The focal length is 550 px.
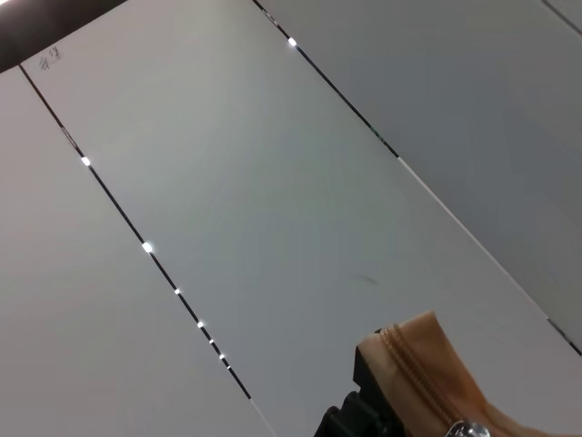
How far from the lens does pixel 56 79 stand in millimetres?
990

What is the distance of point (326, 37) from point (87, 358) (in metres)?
0.620

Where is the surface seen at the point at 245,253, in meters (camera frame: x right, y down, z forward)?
(-0.080, 0.053, 0.860)

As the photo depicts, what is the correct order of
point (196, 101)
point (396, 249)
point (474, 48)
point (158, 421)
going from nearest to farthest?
point (474, 48) → point (158, 421) → point (396, 249) → point (196, 101)

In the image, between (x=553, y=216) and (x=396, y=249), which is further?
(x=396, y=249)

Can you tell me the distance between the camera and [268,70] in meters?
0.992

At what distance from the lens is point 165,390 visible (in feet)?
2.576

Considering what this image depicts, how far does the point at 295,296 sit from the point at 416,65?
1.227ft

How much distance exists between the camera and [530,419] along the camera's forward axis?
2.490ft

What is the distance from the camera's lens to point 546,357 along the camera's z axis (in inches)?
31.07

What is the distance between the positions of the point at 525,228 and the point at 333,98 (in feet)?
1.295

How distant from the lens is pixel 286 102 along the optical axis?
0.966m

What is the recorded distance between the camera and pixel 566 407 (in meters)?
0.764

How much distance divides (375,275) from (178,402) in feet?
1.112

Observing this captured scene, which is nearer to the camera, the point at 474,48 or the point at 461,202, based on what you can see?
the point at 474,48

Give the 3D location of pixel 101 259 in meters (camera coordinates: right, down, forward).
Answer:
(-0.304, 0.061, 0.860)

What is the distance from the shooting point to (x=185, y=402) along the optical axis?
778mm
